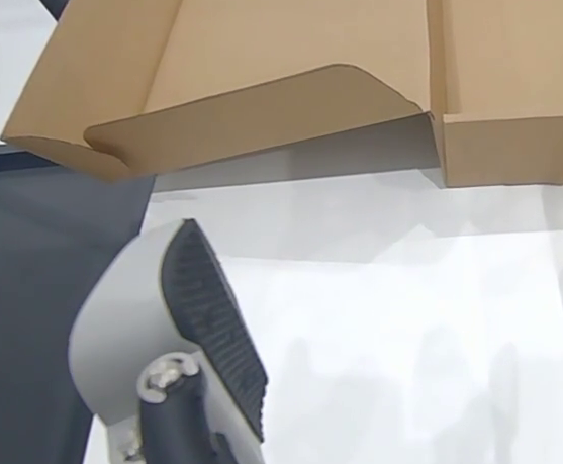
Query: What's the camera's distance to pixel column 384, row 265? Tell me briefly.
Result: 28.1 cm.
Query: Please tell me the depth of pixel column 53, row 57 as seen from the camera. Tell me briefly.
Result: Close to 33.9 cm.
Query: In the actual world, pixel column 96, row 375 is how far from pixel column 175, row 131? Answer in a sentence.
Result: It's about 20.6 cm.
Query: Guess how far pixel column 327, row 201 is from the lens. Answer in a sentence.
Result: Pixel column 327, row 201 sits about 31.3 cm away.
Query: How far away does pixel column 279, row 193 sit from the point where this was shot? Tell me briefly.
Result: Approximately 32.6 cm.
